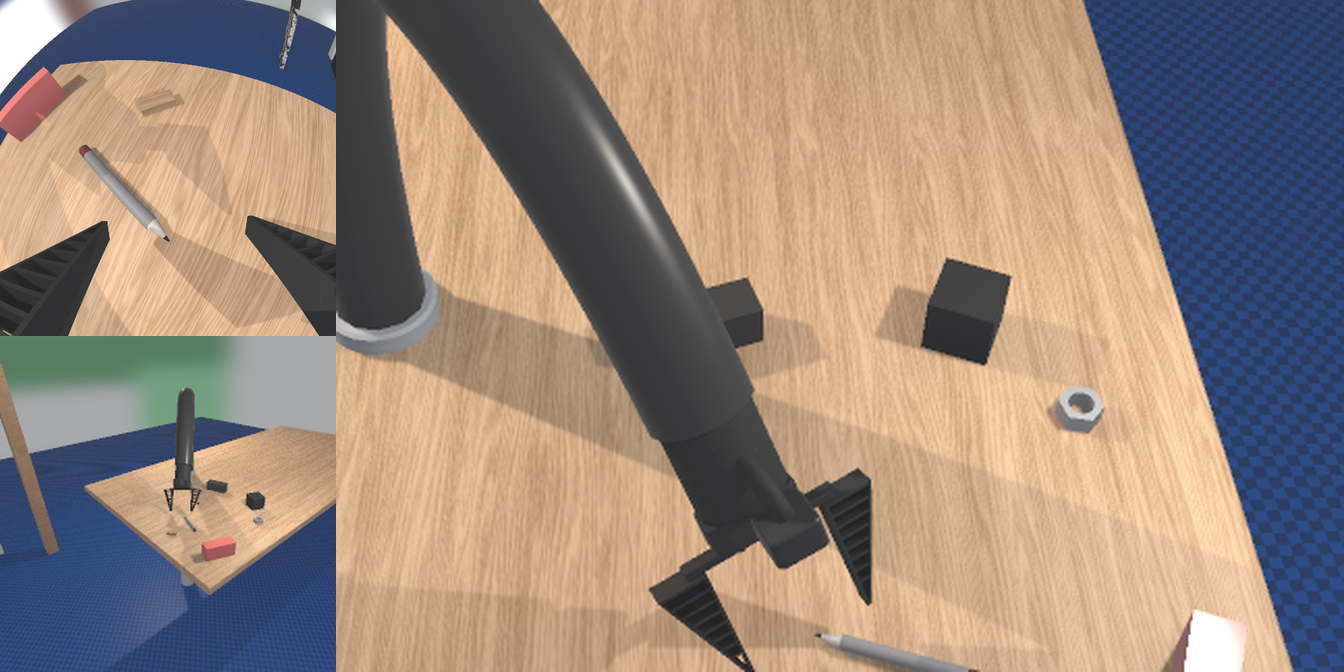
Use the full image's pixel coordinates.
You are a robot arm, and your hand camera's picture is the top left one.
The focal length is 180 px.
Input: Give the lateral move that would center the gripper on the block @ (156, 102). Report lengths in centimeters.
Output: 1.5 cm to the left or so.
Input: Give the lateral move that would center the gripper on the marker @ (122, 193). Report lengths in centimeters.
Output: 4.1 cm to the left or so.
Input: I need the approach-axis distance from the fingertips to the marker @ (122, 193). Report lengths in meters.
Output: 0.033 m along the approach axis.
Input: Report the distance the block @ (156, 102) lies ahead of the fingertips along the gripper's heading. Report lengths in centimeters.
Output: 7.6 cm ahead.
